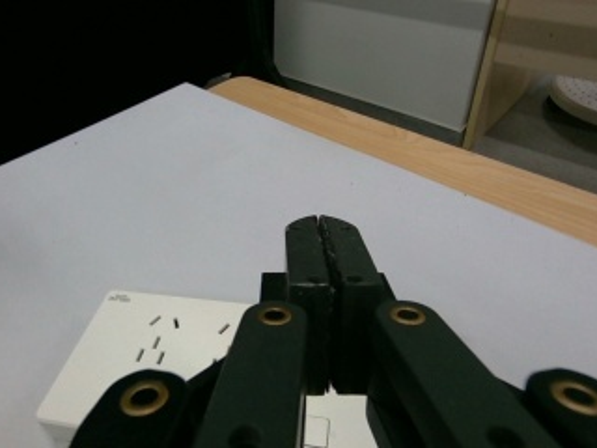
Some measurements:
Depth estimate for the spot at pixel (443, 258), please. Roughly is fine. Roughly 30 centimeters.
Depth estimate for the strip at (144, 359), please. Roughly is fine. Roughly 22 centimeters.
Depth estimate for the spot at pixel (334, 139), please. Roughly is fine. Roughly 47 centimeters.
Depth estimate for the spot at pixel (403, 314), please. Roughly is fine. Roughly 7 centimeters.
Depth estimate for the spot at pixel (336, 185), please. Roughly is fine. Roughly 37 centimeters.
